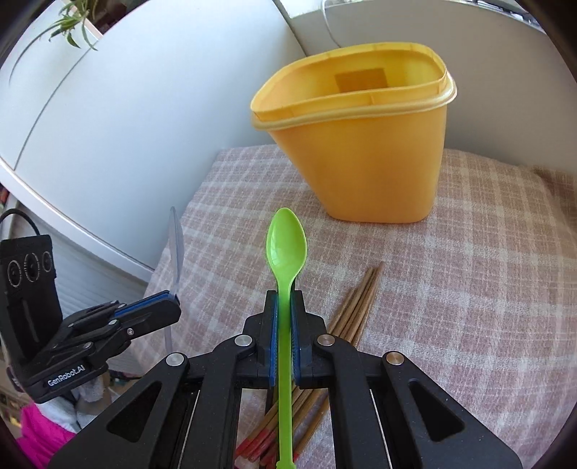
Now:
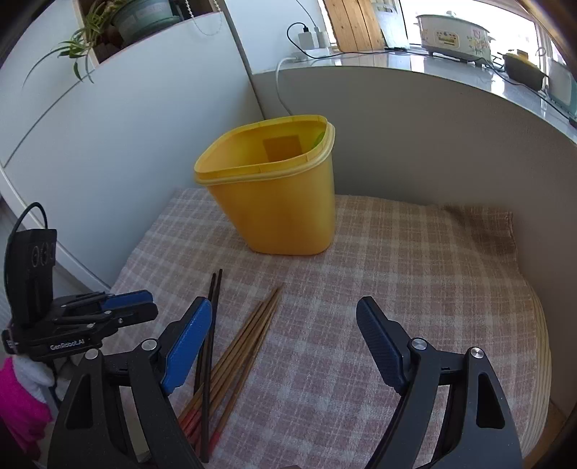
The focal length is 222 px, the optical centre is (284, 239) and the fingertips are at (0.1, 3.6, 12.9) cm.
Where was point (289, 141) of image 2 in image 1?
[371, 76]
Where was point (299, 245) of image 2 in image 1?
[398, 209]
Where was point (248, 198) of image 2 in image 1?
[345, 141]
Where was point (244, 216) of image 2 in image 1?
[326, 170]
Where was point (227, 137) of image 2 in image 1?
[286, 72]
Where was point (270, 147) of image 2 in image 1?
[344, 84]
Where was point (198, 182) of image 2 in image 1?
[257, 127]
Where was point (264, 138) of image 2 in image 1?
[336, 73]
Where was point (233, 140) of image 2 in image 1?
[295, 75]
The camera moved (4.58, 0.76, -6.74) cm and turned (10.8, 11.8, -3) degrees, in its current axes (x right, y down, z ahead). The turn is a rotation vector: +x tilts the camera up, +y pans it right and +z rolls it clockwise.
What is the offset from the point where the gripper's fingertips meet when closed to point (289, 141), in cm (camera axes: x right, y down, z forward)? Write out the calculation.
Same point in image 1: (371, 76)
Lens distortion: too large to triangulate
Depth by eye ≈ 25.8 cm
Right of the camera ≈ 0.6 cm
Down from the camera ≈ -12.2 cm
From the fingertips = (right, down, depth) - fingertips = (0.6, -12.2, 25.8) - (0.1, 3.6, 12.9) = (0.5, -15.8, 12.9) cm
Is that point where the fingertips would close? no
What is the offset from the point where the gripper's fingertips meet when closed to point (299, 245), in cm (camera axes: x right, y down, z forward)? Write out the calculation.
Same point in image 1: (398, 209)
Lens distortion: too large to triangulate
Depth by eye ≈ 26.0 cm
Right of the camera = (x - centre x) × depth / focal length = (299 - 284) × 26.0 / 222 = 1.8 cm
Down from the camera = (y - centre y) × depth / focal length = (245 - 239) × 26.0 / 222 = 0.7 cm
From the fingertips = (right, down, depth) - fingertips = (1.8, 0.7, 26.0) - (0.1, 3.6, 12.9) = (1.7, -2.9, 13.1) cm
Is that point where the fingertips would close? no
